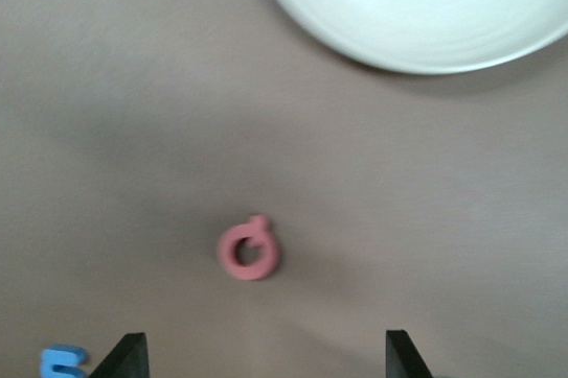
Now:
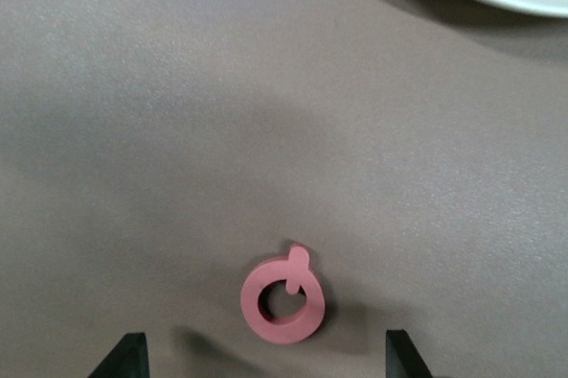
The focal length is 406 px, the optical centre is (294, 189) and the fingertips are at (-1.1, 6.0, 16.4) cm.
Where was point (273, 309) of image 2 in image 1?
[241, 255]
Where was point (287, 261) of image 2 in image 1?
[252, 225]
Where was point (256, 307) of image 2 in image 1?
[227, 254]
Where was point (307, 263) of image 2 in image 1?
[267, 228]
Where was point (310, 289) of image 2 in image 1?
[267, 244]
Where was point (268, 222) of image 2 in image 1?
[252, 194]
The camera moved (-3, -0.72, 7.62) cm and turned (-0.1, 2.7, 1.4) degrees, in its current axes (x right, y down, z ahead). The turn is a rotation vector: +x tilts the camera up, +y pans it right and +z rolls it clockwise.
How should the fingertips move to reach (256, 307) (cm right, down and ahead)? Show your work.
Same point in image 1: (227, 254)
Lens distortion: small
Corrected for the turn = (227, 254) rotated by (0.1, -2.7, -1.4) degrees = (209, 256)
Parallax in y = 256 - 307 = -51 px
Pixels from centre = 256 - 189 = 67 px
Depth = (focal length * move down - pixels from centre * move ahead) / parallax = (406 * (-0.72) - 67 * 7.62) / (-51) = (-292.32 - 510.54) / (-51) = -802.86 / (-51) = 15.7 cm
Right of the camera = (x - centre x) * depth / focal length = (256 - 294) * 15.7 / 406 = -1.5 cm
Down from the camera = (y - centre y) * depth / focal length = (307 - 189) * 15.7 / 406 = 4.6 cm
From the fingertips = (right, down, depth) - fingertips = (-1.5, 4.6, 15.7) - (-1.1, 6.0, 16.4) = (-0.4, -1.4, -0.7) cm
If I closed now, would that point be between the fingertips? maybe
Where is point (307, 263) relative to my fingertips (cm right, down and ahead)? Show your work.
Same point in image 1: (267, 228)
Lens distortion: small
Corrected for the turn = (267, 228) rotated by (0.1, -2.7, -1.4) degrees = (249, 228)
Parallax in x = 249 - 307 = -58 px
Pixels from centre = 249 - 294 = -45 px
Depth = (focal length * move right - pixels from centre * move ahead) / parallax = (406 * (-3) - (-45) * 7.62) / (-58) = (-1218 - (-342.9)) / (-58) = -875.1 / (-58) = 15.1 cm
Right of the camera = (x - centre x) * depth / focal length = (307 - 294) * 15.1 / 406 = 0.5 cm
Down from the camera = (y - centre y) * depth / focal length = (263 - 189) * 15.1 / 406 = 2.8 cm
From the fingertips = (right, down, depth) - fingertips = (0.5, 2.8, 15.1) - (-1.1, 6.0, 16.4) = (1.6, -3.2, -1.3) cm
If I closed now, would that point be between the fingertips? no
